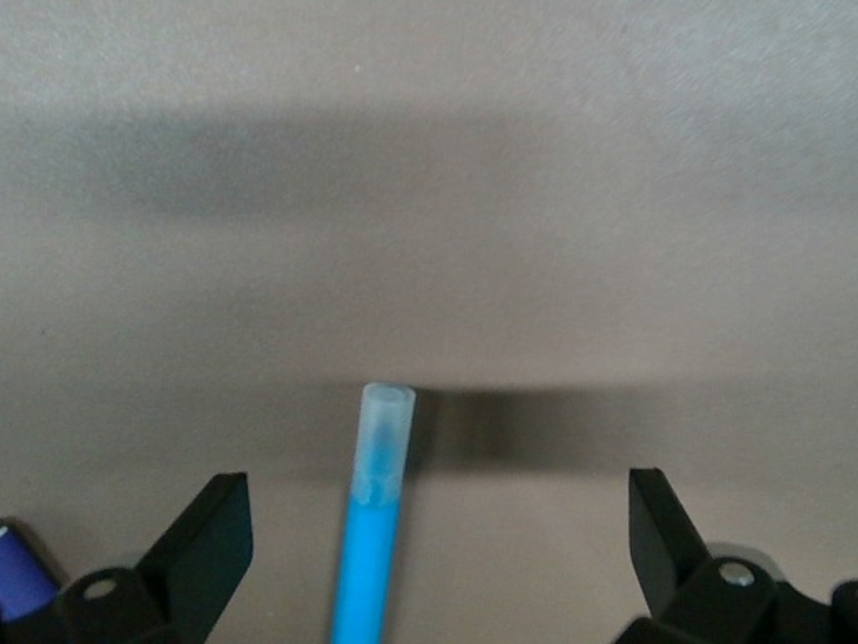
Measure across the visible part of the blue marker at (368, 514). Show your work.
Real span ≈ 1.5 cm
Opposite edges: (347, 511), (397, 518)
Span in the image = √((397 - 347)² + (518 - 511)²) = 50 px
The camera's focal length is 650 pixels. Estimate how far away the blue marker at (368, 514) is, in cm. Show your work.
Distance from the camera = focal length × real span / span in the image = 650 × 1.5 / 50 = 19.5 cm
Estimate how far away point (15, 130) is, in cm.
18.1
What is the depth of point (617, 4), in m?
0.167
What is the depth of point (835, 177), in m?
0.175
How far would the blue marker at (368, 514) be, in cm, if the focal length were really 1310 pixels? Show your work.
Distance from the camera = focal length × real span / span in the image = 1310 × 1.5 / 50 = 39.3 cm
